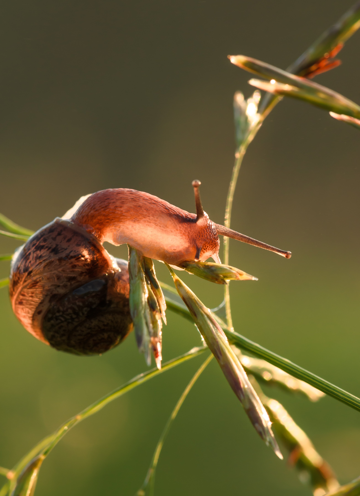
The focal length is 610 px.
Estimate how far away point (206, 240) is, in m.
0.08
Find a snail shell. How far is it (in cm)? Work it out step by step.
Location: (71, 290)
Opposite edges: (33, 235), (110, 348)
Size in pixels = sqrt((110 - 33)^2 + (348 - 235)^2) = 137 px
True size ≈ 1.6 cm
Depth = focal length * true size / size in pixels = 610 * 1.6 / 137 = 7.1 cm
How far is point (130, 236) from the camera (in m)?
0.07
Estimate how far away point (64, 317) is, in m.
0.07
